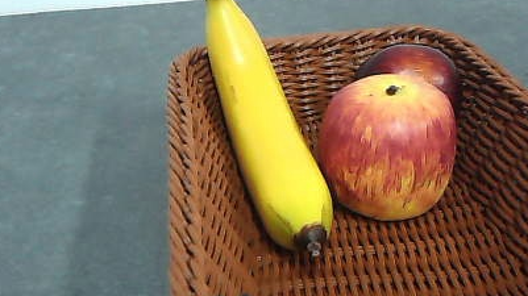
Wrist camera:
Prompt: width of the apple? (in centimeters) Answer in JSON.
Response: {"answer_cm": 7.0}

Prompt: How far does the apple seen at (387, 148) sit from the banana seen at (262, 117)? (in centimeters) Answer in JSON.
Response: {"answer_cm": 7.2}

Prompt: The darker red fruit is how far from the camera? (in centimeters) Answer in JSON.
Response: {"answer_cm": 34.5}

